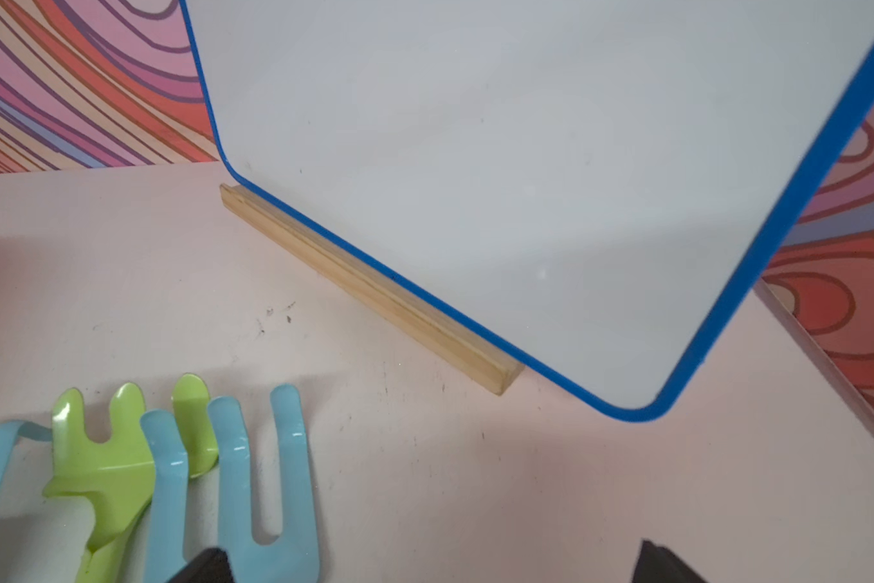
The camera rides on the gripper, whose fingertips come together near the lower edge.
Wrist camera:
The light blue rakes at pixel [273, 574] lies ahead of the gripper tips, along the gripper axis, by 4.6 cm.
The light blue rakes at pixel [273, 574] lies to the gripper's left.
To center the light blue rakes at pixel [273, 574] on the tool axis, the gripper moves 6.5 cm to the left and 6.8 cm down.
